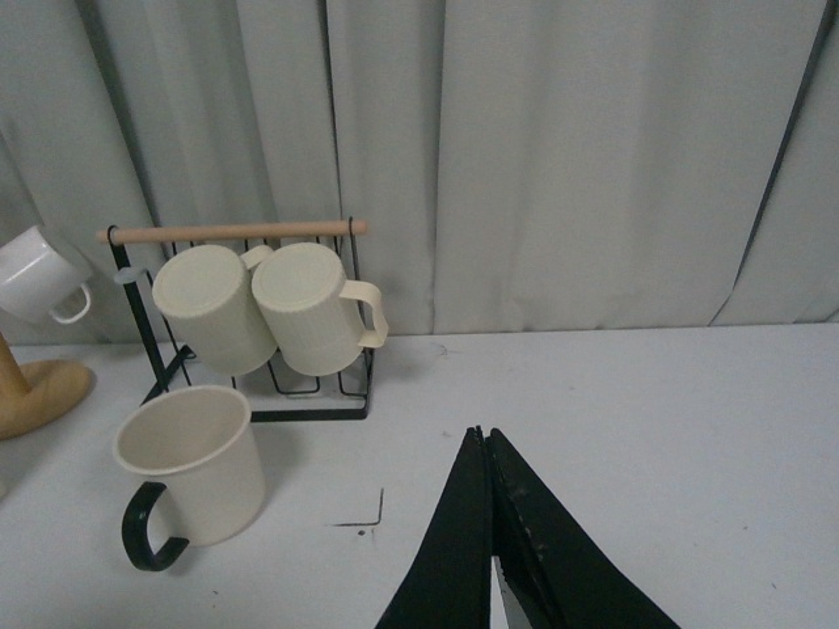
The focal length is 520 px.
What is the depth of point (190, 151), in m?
0.485
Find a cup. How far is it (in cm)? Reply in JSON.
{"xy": [188, 442], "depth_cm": 42.5}
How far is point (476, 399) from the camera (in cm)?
53.9
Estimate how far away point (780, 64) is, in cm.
45.2
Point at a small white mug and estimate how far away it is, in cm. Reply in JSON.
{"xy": [307, 298], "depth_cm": 41.1}
